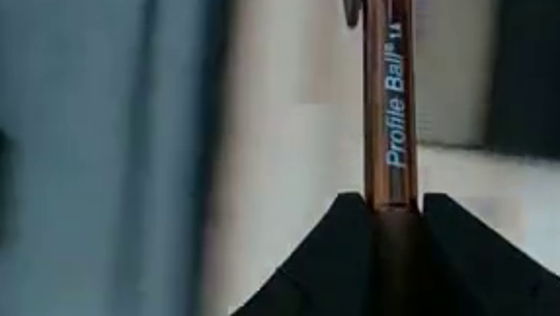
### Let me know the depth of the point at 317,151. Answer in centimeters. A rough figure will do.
around 41 cm

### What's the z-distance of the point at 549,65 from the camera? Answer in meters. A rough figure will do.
around 0.31 m

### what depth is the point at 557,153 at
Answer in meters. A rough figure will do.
around 0.30 m

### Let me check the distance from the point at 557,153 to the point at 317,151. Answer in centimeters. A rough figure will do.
around 16 cm

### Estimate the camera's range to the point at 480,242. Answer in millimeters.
around 83 mm

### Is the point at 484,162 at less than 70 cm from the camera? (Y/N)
Y

